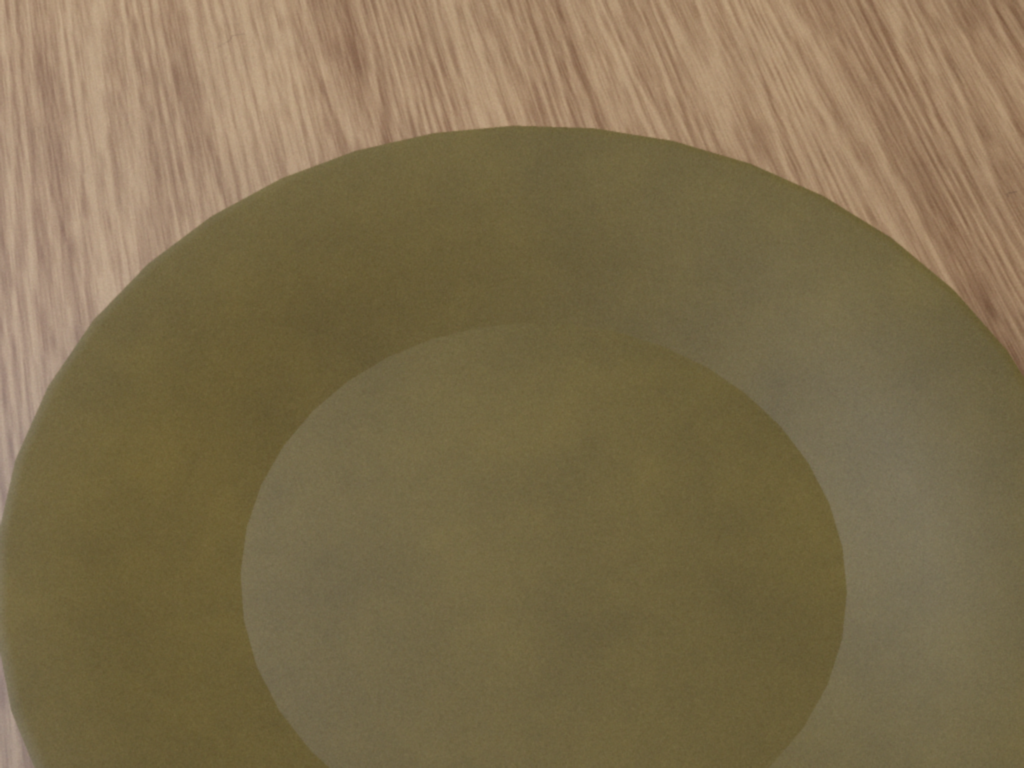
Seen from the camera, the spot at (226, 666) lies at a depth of 42.6cm.
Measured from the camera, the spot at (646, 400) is 47.7cm away.
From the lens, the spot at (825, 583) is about 44.5cm away.
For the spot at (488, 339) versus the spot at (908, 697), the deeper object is the spot at (488, 339).
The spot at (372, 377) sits 48.0cm from the camera.
